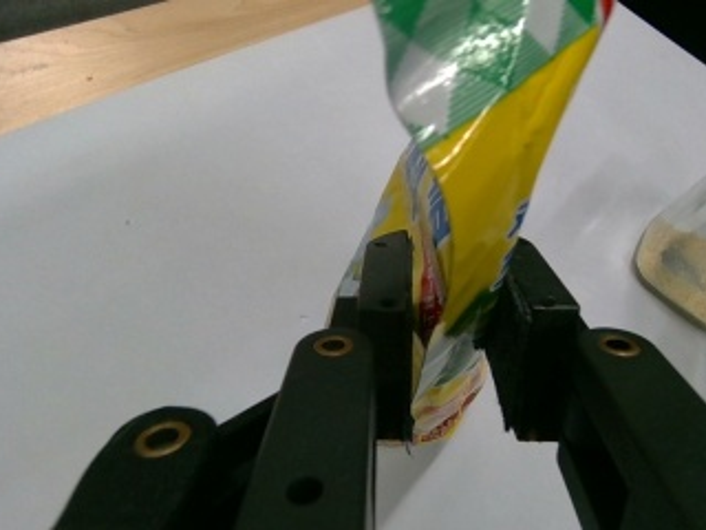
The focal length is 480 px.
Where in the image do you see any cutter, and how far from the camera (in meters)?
Cutter not found
